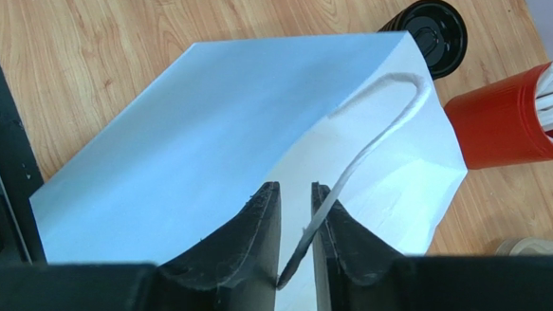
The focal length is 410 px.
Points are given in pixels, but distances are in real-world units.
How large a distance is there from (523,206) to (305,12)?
0.406 metres

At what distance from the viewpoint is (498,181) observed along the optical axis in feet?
1.823

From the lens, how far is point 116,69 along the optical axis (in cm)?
44.3

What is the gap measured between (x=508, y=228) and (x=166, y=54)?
50.2 centimetres

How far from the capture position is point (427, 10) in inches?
17.52

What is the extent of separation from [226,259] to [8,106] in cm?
43.8

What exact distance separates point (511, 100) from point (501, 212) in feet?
0.650

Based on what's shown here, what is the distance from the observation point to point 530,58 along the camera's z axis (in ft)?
1.960

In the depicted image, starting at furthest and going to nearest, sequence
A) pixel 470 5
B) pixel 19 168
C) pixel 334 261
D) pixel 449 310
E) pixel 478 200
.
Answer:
pixel 470 5 > pixel 478 200 > pixel 19 168 > pixel 334 261 > pixel 449 310

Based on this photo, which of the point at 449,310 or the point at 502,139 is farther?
the point at 502,139

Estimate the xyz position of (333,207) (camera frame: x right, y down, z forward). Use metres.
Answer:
(0.016, 0.014, 0.114)

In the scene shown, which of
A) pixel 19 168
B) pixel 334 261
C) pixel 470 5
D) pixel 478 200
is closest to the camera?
pixel 334 261

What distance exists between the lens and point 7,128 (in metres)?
0.423

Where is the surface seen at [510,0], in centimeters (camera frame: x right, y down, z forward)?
(36.3, -24.0, 60.1)

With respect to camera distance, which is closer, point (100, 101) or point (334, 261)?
point (334, 261)

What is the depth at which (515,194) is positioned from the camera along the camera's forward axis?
561mm

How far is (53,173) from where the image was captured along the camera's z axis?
41.6 cm

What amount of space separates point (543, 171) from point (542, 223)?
77mm

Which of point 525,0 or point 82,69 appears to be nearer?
point 82,69

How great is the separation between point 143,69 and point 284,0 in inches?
7.52

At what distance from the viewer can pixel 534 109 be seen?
39.3 centimetres

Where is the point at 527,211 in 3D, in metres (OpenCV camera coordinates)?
(0.359, 0.080, 0.563)

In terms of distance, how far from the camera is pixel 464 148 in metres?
0.509
